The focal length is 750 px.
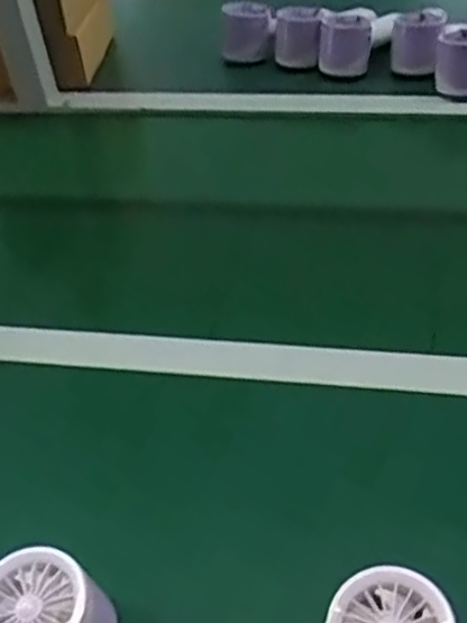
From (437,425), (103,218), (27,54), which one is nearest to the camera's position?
(437,425)

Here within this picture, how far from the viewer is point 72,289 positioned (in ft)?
2.928

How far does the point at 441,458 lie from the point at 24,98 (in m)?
0.689

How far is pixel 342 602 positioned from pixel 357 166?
64.7 centimetres

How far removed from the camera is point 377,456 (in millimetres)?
581

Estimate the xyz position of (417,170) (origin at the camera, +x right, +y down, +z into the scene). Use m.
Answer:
(0.226, -0.173, 0.917)

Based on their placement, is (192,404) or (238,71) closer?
(192,404)

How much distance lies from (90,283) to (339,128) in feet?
1.127

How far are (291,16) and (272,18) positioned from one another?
1.00 inches

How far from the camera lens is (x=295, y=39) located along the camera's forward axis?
94.4 centimetres

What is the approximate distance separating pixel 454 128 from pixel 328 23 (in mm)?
196

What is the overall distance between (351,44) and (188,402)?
0.522 meters

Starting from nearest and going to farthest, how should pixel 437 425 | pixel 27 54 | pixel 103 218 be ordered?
1. pixel 437 425
2. pixel 103 218
3. pixel 27 54

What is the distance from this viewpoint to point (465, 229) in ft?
2.218

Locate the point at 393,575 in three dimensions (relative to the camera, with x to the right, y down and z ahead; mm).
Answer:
(82, 136, 372)

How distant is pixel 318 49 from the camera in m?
0.944

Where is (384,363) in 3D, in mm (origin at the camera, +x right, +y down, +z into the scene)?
(119, 41, 579)

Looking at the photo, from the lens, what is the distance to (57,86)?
0.977m

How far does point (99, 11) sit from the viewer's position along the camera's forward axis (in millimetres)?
1065

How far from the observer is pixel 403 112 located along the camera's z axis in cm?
85.9

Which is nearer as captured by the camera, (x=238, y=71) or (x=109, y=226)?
(x=109, y=226)

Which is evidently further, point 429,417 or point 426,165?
point 426,165

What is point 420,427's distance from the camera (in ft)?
1.826
